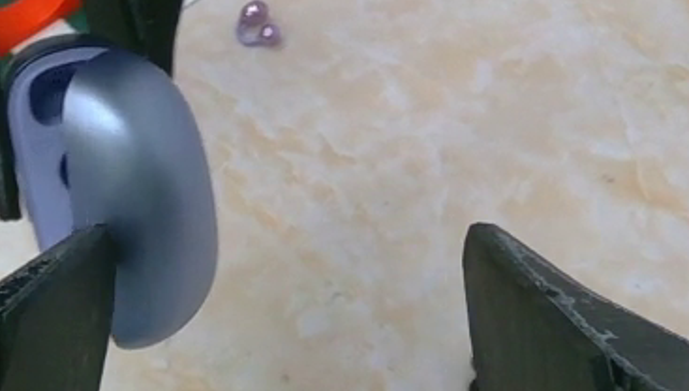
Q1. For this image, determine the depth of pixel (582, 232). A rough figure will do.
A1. About 0.46 m

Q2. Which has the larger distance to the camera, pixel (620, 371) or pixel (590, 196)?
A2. Pixel (590, 196)

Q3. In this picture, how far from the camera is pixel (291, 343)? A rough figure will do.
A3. About 0.42 m

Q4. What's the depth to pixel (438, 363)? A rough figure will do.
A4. About 0.42 m

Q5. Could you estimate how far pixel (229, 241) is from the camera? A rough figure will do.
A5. About 0.44 m

